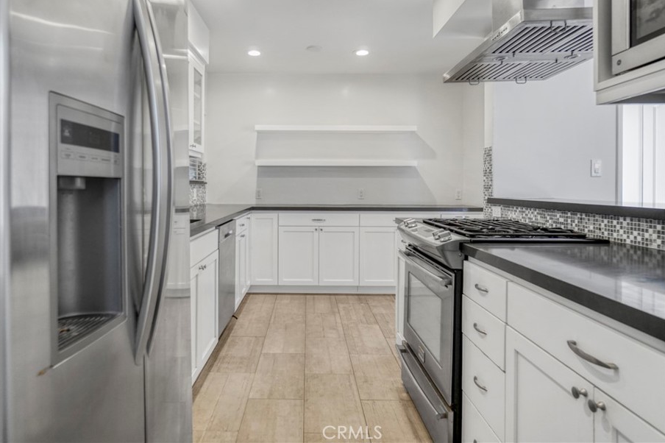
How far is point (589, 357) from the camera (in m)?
0.857
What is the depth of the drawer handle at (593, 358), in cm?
86.7
